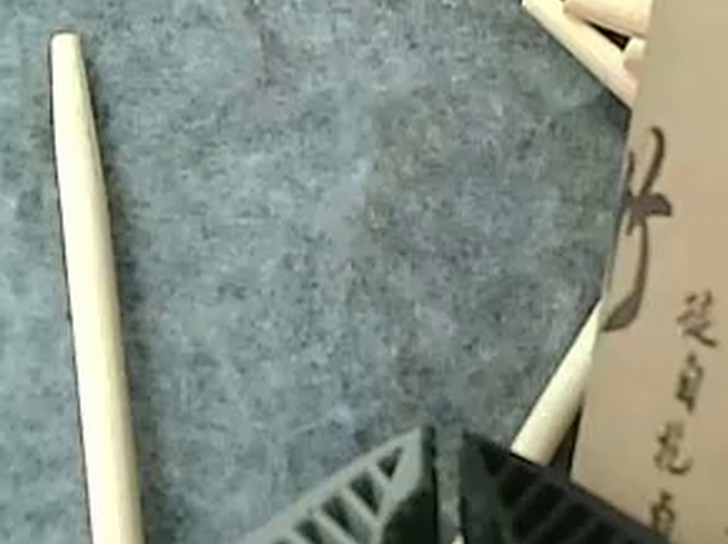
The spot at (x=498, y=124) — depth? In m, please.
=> 0.173 m
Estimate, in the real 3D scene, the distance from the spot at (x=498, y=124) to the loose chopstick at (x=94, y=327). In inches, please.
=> 2.6 in
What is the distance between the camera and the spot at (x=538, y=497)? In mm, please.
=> 114 mm
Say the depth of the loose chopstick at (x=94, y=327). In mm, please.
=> 166 mm
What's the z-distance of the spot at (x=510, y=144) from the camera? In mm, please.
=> 173 mm
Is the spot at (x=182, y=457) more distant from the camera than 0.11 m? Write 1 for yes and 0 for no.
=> 1
